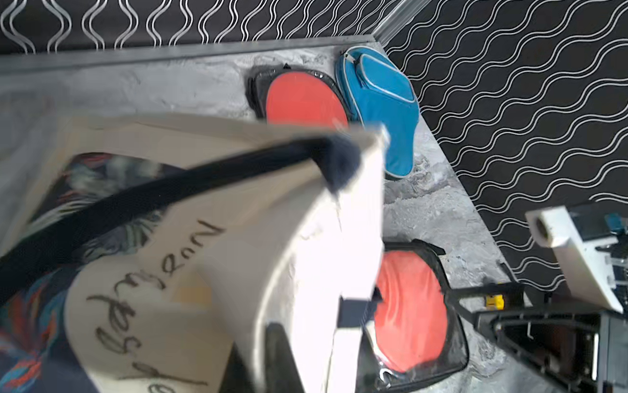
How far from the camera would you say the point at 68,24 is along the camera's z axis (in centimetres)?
34.5

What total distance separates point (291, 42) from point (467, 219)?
1.630 feet

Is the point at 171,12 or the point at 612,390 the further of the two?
the point at 171,12

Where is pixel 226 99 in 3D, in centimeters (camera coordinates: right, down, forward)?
(-13.4, -13.9, 46.7)

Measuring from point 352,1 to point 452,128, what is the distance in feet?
1.190

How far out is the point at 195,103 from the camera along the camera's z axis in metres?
0.433

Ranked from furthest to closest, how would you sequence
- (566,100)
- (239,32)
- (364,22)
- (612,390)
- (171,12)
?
(364,22) → (566,100) → (239,32) → (171,12) → (612,390)

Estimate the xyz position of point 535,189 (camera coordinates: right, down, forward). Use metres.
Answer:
(0.435, -0.019, 0.724)

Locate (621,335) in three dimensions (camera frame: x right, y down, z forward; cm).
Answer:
(22.4, 9.4, 28.8)

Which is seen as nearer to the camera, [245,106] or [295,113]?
[245,106]

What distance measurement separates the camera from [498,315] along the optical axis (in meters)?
0.336

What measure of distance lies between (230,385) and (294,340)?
33 millimetres

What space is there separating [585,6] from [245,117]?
594mm

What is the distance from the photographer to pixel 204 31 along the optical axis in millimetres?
487

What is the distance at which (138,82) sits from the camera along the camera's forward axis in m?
0.392

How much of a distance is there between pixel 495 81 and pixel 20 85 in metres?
0.812

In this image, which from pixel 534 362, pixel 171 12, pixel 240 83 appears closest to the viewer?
pixel 534 362

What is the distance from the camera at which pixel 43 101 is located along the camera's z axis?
1.048ft

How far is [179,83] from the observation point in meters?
0.428

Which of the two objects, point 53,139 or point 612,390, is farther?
point 53,139

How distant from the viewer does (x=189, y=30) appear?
1.534 feet

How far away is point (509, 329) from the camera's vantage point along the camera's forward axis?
1.108 feet

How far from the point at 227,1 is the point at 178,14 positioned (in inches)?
3.15
